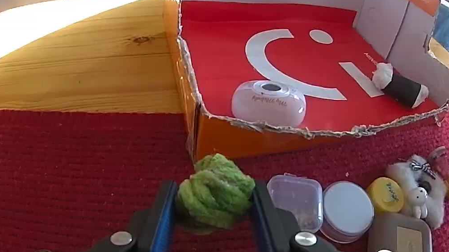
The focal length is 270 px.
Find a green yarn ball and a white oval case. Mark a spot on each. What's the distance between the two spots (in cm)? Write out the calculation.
Green yarn ball: at (216, 196), depth ≈ 10.2 cm
White oval case: at (267, 103), depth ≈ 16.5 cm
Gap across the image ≈ 5.1 cm
Depth gap = 16.5 − 10.2 = 6.3 cm
Total distance = √(gap across the image² + depth gap²) = √(5.1² + 6.3²) = 8.1 cm
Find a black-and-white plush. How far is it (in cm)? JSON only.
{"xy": [399, 86], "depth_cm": 21.7}
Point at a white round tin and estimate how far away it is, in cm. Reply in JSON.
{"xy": [346, 210], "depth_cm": 13.9}
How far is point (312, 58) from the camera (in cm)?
27.2
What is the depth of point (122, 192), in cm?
14.8
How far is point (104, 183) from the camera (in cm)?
15.1
